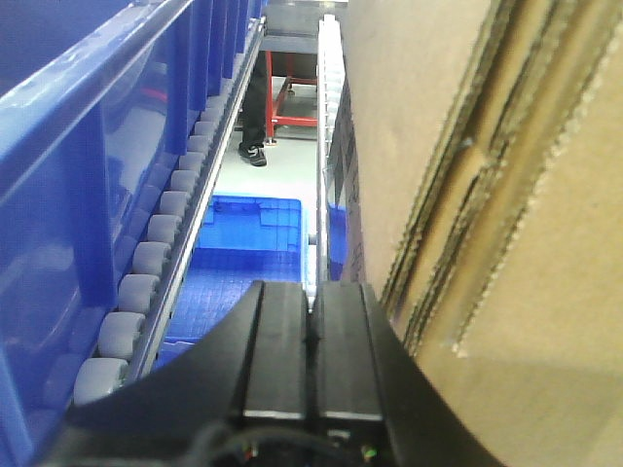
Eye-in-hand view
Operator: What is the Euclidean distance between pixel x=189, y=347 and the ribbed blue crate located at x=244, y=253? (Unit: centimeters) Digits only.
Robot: 116.9
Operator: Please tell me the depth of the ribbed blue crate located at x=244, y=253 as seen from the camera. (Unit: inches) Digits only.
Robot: 48.8
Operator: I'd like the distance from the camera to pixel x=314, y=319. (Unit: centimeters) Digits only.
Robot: 9.4
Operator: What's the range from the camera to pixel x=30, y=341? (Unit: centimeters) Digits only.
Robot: 21.6
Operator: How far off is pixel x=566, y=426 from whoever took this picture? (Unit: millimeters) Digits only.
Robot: 134
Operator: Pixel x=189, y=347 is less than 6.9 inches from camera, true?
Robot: yes
